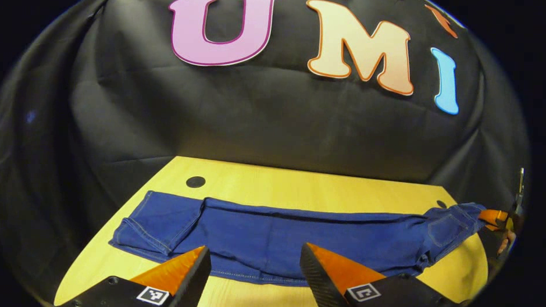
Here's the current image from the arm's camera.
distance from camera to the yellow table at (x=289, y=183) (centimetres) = 52
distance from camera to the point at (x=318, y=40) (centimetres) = 37
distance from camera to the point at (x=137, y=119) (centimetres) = 47
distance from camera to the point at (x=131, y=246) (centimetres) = 23
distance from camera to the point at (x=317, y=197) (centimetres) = 47
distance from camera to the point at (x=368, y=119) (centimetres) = 47
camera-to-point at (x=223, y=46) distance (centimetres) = 38
